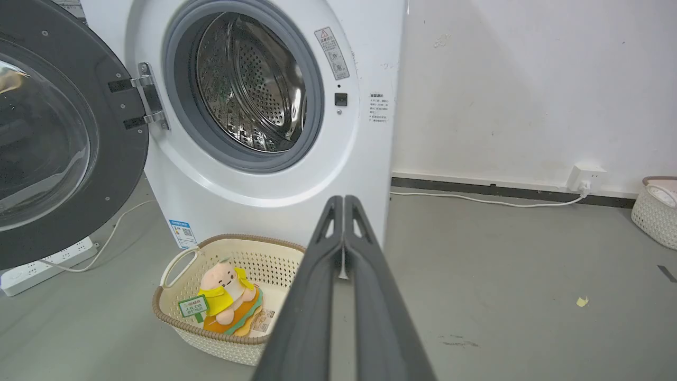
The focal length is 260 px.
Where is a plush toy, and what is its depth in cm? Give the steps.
Location: (234, 295)
Opposite edges: (199, 286), (254, 312)
Apparent span = √((254 − 199)² + (312 − 286)²) = 61 px
Actual span ≈ 13.2 cm
Distance from the camera = focal length × actual span ÷ apparent span = 260 × 13.2 ÷ 61 = 56.3 cm
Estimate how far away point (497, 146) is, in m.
0.915
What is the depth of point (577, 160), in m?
0.876
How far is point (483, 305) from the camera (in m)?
0.624
